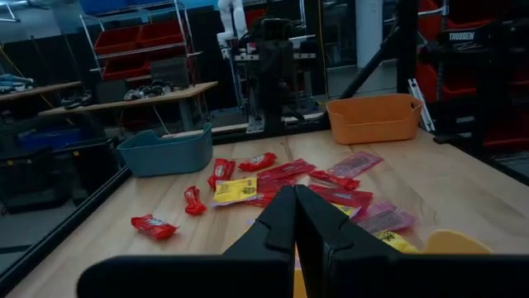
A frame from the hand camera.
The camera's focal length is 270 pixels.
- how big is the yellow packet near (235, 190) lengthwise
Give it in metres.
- My estimate is 0.074 m.
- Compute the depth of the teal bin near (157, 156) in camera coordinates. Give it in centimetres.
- Depth: 58.1 cm.
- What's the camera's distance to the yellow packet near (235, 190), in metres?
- Its depth is about 0.474 m.
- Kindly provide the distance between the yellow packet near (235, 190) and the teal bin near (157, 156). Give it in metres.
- That's roughly 0.220 m.
